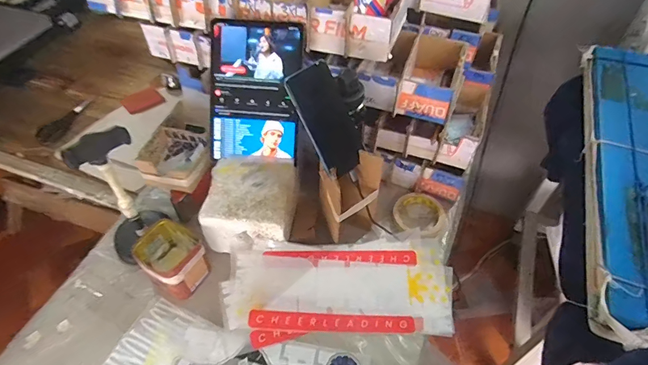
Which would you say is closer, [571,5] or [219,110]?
[219,110]

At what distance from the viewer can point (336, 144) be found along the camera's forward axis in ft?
2.07

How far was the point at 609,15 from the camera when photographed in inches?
43.37

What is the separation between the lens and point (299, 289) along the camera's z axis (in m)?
0.68

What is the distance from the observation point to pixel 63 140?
100.3 cm

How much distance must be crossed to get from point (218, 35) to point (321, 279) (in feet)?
1.49

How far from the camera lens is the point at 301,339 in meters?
0.65

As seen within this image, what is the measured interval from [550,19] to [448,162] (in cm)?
66.5

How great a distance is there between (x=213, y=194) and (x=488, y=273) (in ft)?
4.01

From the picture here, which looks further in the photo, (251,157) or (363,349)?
(251,157)

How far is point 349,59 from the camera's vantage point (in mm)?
730

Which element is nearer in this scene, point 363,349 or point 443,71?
point 363,349

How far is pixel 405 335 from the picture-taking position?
25.58 inches

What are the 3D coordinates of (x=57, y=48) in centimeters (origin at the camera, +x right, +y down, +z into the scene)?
(-81.9, -41.2, 125.8)

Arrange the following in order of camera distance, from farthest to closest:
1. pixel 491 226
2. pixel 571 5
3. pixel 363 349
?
pixel 491 226, pixel 571 5, pixel 363 349

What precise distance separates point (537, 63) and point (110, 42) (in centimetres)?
129.7

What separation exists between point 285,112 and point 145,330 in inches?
17.03

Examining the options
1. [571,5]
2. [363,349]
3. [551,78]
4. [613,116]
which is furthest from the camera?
[551,78]

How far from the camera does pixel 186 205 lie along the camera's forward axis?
0.79 metres

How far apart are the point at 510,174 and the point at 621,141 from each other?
2.967ft

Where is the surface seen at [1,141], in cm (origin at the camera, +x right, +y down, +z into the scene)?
(-78.1, -10.0, 99.4)

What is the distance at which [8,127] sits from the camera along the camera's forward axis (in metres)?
1.03

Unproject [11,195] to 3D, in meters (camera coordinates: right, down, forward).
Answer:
(-1.237, 0.053, 1.624)
